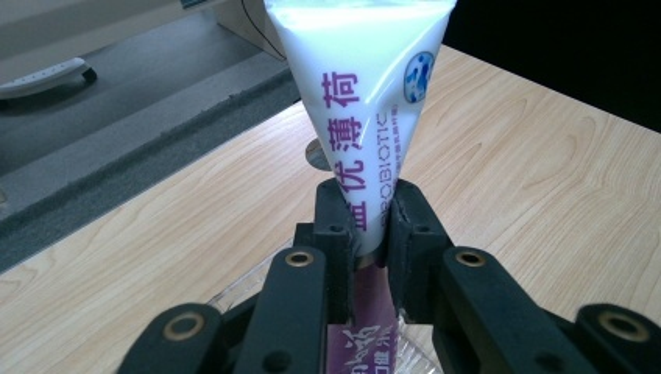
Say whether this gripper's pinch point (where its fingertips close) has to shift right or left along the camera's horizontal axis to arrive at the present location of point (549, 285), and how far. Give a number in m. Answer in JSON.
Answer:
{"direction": "right", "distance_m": 0.147}

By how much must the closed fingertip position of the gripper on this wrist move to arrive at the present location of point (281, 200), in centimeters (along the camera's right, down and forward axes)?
(-5.3, 0.4, 18.3)

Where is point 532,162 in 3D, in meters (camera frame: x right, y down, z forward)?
(0.188, -0.023, 0.314)

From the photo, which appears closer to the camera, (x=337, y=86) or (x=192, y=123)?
(x=337, y=86)

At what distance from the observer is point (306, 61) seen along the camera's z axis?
7.2 cm

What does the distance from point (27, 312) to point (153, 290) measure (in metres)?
0.087

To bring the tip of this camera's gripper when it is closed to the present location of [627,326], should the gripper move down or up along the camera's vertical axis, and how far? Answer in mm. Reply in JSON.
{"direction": "down", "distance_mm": 16}

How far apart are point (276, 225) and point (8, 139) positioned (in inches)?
60.44

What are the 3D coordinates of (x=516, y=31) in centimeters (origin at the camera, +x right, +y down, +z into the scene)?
(62.9, -52.6, 113.6)

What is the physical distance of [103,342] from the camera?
226 mm

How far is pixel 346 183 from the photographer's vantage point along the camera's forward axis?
86 millimetres

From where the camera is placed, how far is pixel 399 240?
0.274ft

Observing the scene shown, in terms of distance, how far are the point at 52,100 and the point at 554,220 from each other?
180.4 centimetres

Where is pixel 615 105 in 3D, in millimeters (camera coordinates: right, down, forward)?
(885, -256, 1045)

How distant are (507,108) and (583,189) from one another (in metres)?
0.118

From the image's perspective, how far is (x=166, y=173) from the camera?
1.134 metres

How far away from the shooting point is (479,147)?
0.329 meters

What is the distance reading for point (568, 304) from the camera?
0.760 feet

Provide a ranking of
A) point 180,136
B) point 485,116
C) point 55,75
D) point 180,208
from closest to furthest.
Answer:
point 180,208, point 485,116, point 180,136, point 55,75

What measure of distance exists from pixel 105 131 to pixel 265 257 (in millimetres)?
1321

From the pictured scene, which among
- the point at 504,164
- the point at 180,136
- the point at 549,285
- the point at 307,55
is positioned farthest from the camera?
the point at 180,136

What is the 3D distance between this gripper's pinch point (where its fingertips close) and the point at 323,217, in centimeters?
3.2

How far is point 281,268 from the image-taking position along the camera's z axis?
6.9cm

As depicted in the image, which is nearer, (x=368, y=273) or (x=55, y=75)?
(x=368, y=273)

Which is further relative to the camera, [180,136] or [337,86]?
[180,136]

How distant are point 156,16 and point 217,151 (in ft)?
3.402

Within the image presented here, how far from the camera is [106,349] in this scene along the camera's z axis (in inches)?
8.79
